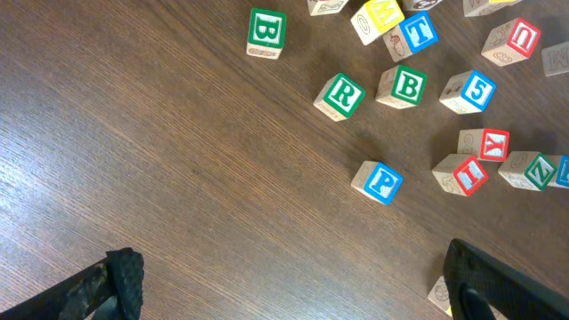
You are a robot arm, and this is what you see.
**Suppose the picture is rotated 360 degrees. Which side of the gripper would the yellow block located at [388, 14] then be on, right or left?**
right

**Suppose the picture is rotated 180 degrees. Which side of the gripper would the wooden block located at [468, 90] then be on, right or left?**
left

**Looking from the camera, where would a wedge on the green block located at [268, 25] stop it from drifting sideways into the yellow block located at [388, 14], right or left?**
right

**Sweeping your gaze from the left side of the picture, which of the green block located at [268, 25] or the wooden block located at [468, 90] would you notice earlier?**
the green block

